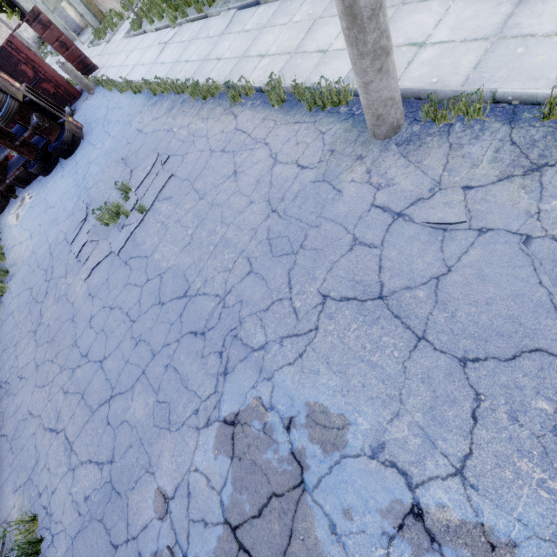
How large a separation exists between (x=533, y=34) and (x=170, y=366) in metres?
6.81

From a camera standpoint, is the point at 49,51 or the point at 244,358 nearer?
the point at 244,358

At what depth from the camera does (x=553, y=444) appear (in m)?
2.17

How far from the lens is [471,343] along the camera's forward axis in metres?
2.66

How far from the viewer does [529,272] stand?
265 cm

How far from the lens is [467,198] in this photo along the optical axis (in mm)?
3191

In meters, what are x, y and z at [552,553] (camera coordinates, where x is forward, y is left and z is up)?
(1.98, -1.94, -1.96)

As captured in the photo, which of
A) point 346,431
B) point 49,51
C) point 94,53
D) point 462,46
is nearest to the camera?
point 346,431

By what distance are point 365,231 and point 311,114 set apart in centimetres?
286

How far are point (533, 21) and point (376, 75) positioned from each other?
2404mm

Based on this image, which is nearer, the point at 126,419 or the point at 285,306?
the point at 285,306

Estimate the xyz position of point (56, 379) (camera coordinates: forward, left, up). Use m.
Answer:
(5.89, 4.70, -2.12)

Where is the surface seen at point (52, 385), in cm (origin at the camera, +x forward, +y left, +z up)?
(585, 475, -226)

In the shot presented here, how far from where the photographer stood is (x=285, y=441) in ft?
10.3

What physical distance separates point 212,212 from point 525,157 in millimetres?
4652

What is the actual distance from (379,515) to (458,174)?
3712 mm

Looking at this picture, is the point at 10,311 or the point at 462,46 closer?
the point at 462,46

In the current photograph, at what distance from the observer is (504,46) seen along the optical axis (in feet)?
12.2

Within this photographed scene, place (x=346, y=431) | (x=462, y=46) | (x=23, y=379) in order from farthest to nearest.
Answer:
(x=23, y=379), (x=462, y=46), (x=346, y=431)

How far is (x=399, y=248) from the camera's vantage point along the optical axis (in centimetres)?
336

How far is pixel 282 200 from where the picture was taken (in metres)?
4.64

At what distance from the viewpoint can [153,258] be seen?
5.83 m

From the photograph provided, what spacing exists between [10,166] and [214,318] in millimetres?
15459
